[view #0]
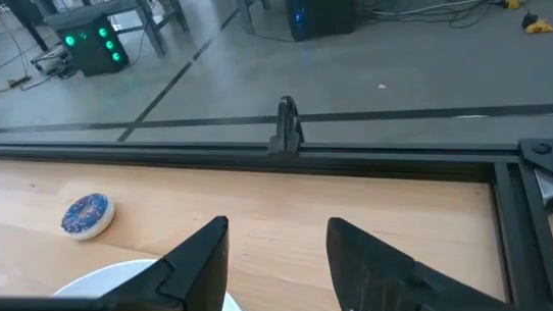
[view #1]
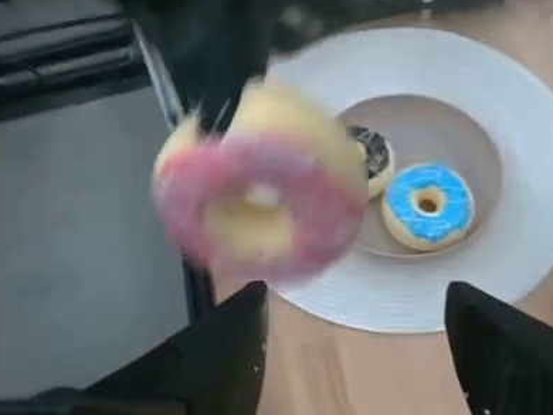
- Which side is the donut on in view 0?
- Left.
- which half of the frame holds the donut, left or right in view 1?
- Right.
